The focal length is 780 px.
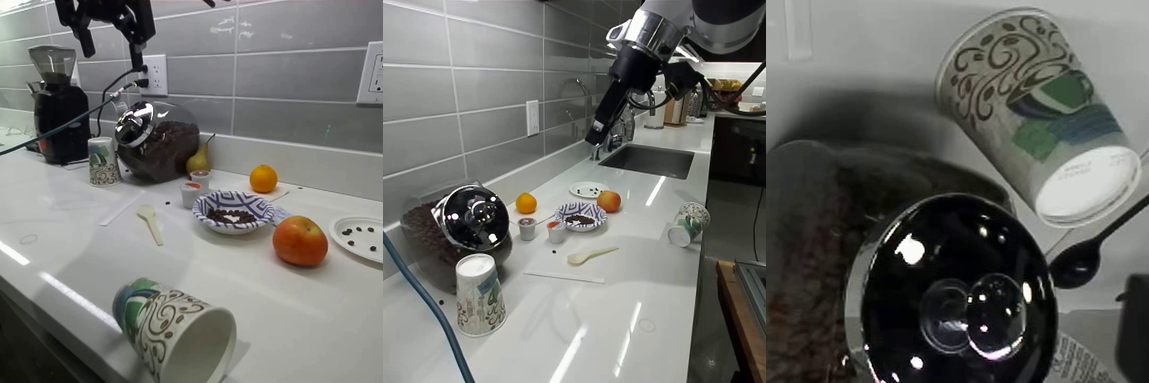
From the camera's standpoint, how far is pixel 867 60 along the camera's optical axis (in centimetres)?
47.0

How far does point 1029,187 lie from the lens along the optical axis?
43.9cm

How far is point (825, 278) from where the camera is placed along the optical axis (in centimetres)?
41.3

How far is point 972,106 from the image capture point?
47.5cm

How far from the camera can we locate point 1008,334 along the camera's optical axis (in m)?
0.409

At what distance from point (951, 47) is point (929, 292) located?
166 mm

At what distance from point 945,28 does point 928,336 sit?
18.9 cm

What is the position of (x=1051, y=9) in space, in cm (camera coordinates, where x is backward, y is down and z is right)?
(-49.8, -11.0, 5.4)

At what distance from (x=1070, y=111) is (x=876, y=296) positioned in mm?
147

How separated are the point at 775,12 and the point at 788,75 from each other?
0.145 feet

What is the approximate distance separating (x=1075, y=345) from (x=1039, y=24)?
0.719 ft

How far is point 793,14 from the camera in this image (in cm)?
42.6

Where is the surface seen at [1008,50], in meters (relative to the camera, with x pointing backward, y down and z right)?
(-0.472, -0.082, 0.027)

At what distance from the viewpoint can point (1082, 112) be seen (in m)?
0.441

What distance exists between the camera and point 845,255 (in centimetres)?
40.4

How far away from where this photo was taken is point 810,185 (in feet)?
1.399

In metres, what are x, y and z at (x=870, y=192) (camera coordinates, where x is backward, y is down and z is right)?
(-0.415, 0.000, -0.046)
